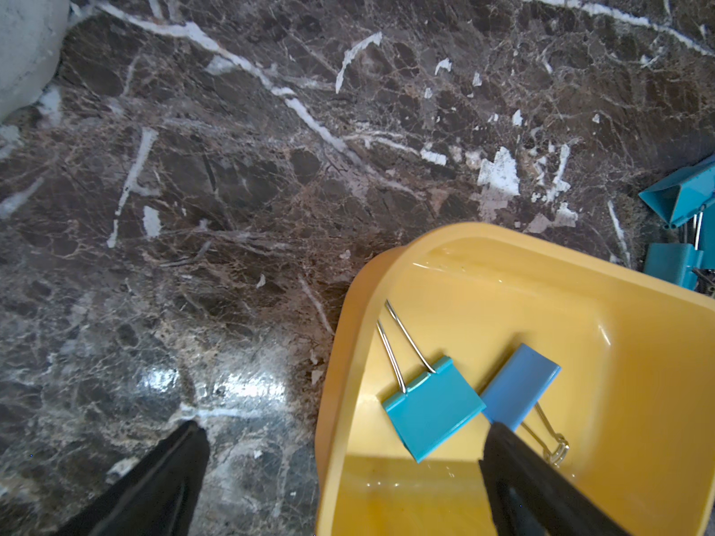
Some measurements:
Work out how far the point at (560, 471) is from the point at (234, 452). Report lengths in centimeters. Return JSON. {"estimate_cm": 23.6}
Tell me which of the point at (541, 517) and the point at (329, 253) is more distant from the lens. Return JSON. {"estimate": "point at (329, 253)"}
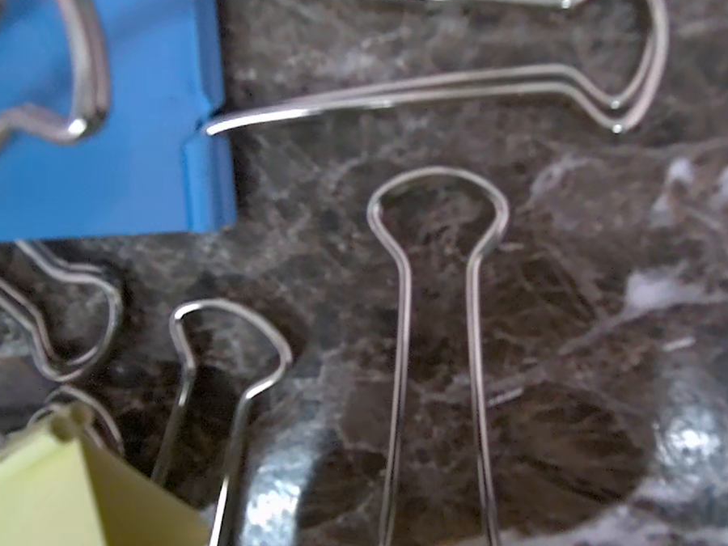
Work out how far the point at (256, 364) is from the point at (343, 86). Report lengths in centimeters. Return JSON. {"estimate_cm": 4.6}
